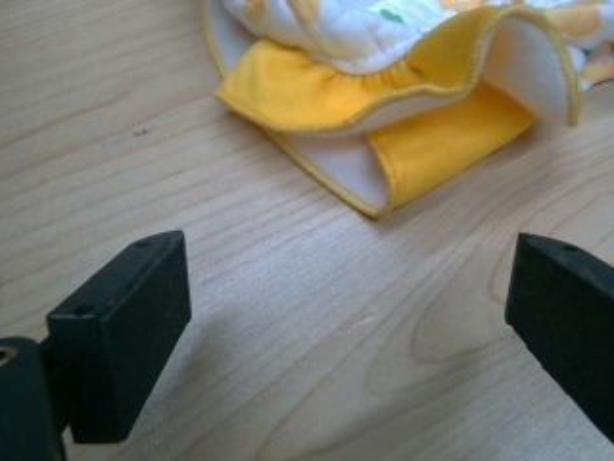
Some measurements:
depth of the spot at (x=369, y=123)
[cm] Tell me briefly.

Along the camera's viewing axis, the spot at (x=369, y=123) is 12.0 centimeters out.

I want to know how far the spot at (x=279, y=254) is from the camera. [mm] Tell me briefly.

Relative to the camera, the spot at (x=279, y=254) sits at a depth of 122 millimeters.

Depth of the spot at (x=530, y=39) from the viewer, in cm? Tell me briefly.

The range from the camera to the spot at (x=530, y=39) is 10.3 centimeters.

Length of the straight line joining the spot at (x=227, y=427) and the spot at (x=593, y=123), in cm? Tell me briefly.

The distance of the spot at (x=227, y=427) from the spot at (x=593, y=123) is about 16.4 centimeters.

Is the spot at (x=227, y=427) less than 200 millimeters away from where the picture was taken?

Yes.

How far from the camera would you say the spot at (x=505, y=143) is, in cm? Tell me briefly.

In this image, the depth of the spot at (x=505, y=143) is roughly 14.0 centimeters.

